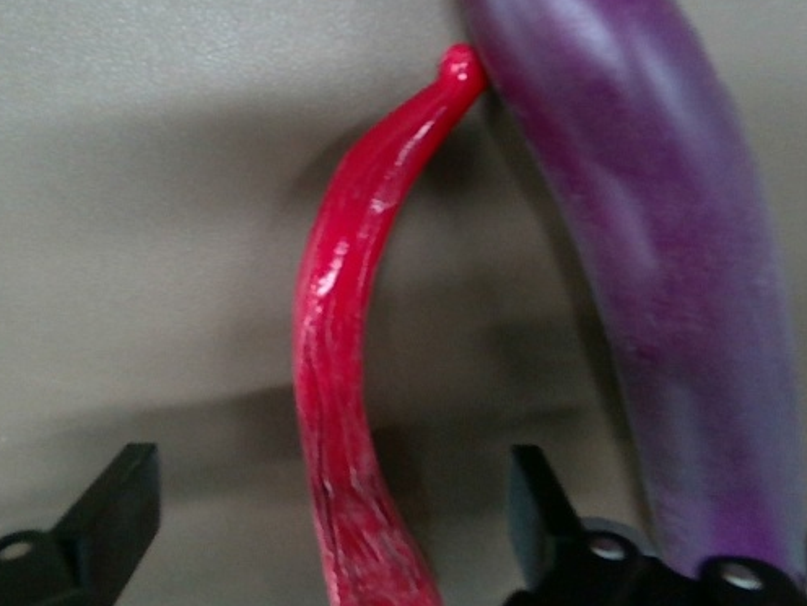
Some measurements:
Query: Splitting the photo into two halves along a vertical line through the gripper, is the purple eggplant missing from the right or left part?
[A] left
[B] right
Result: [A]
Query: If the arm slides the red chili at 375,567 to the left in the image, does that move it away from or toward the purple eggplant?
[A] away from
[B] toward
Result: [A]
